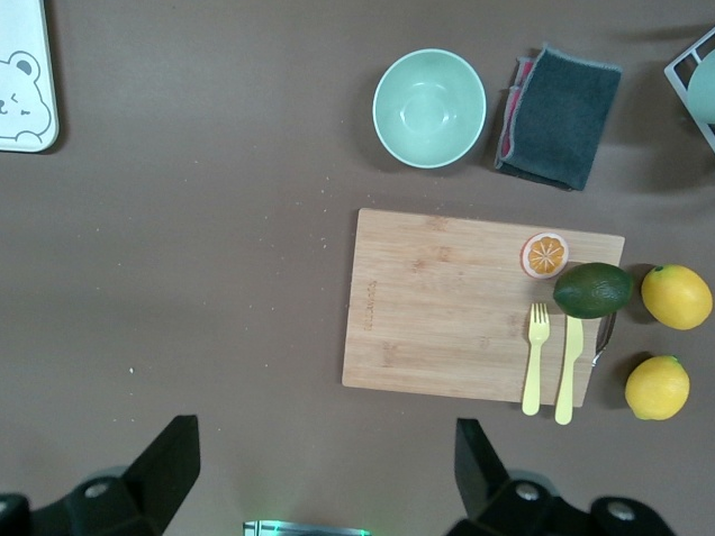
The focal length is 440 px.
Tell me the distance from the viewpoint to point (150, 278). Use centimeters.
Roughly 56.6 cm from the viewpoint.

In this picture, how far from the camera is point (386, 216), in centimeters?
I'd say 52.8 cm.

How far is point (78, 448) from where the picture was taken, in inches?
Roughly 24.8 in.

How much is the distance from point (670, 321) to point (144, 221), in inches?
roughly 26.1 in

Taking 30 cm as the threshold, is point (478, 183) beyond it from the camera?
yes

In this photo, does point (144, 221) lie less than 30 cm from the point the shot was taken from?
no

